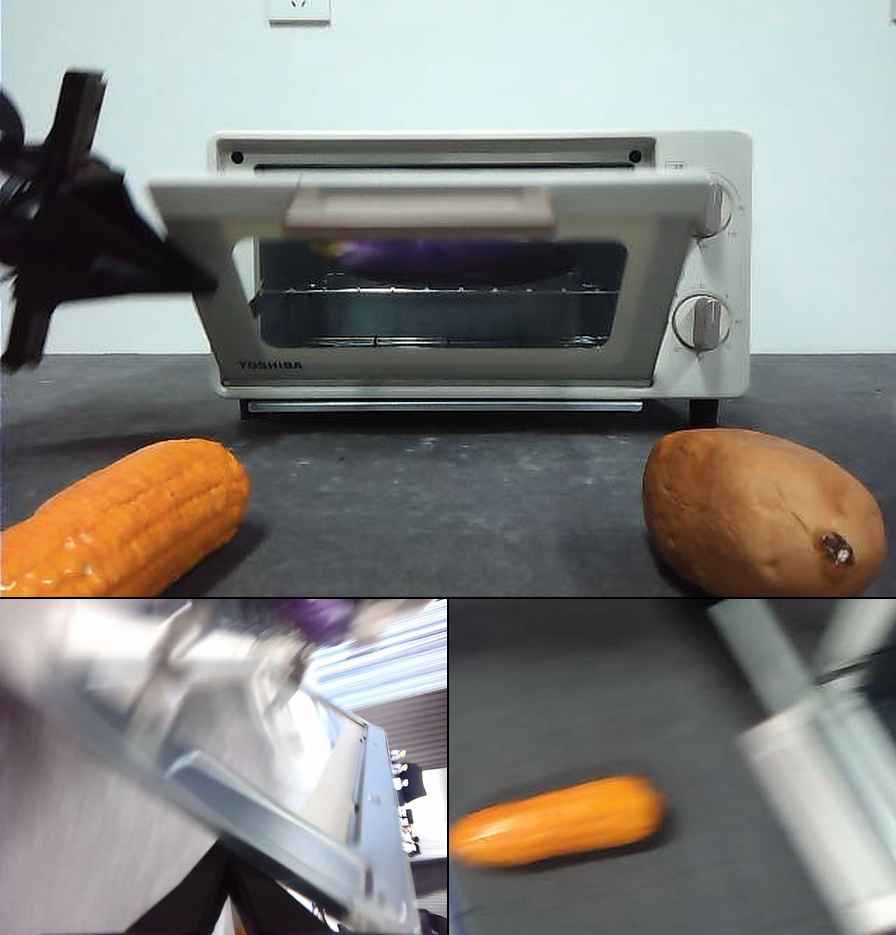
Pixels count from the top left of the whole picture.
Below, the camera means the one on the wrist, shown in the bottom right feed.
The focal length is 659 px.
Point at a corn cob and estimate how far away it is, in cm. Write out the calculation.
Position in the image: (553, 824)
Edges: (546, 792), (558, 858)
Span in pixels = √((558 − 546)² + (858 − 792)²) = 67 px
Actual span ≈ 4.3 cm
Depth = focal length × actual span ÷ span in pixels = 659 × 4.3 ÷ 67 = 42.3 cm
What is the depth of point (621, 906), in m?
0.447
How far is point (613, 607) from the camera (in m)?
0.562
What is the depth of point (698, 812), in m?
0.490
